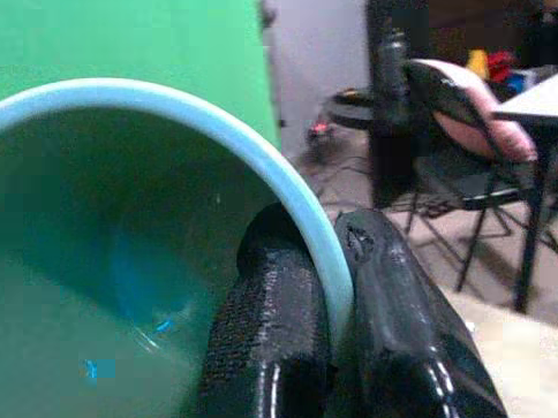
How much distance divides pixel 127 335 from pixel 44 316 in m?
0.02

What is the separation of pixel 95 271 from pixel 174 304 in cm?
2.4

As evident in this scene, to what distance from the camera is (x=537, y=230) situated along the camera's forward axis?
0.90 meters

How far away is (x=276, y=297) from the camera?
0.06 meters

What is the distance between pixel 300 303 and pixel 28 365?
0.237 ft

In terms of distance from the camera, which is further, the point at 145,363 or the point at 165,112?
the point at 145,363

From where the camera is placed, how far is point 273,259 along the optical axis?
2.74 inches

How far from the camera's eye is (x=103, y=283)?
0.13 meters

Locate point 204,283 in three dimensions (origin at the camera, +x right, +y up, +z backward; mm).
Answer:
(-21, -22, -138)

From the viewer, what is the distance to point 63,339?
11.4 cm

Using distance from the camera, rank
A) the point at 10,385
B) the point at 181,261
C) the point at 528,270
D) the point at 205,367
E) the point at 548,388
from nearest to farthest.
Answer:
the point at 205,367
the point at 10,385
the point at 181,261
the point at 548,388
the point at 528,270

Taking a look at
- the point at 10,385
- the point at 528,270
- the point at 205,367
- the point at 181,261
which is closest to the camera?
the point at 205,367

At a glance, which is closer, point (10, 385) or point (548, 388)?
point (10, 385)

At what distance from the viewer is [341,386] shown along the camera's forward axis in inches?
2.77

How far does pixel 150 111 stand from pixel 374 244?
40 millimetres

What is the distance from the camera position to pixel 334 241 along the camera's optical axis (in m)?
0.07

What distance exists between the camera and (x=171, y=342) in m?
0.14

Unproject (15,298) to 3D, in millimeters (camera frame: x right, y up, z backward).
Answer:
(-57, -20, -104)

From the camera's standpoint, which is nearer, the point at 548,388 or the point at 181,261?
the point at 181,261

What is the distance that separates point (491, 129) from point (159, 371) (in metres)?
1.28

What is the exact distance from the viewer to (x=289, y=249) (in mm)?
71

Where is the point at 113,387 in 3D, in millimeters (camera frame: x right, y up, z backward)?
(-41, -44, -118)
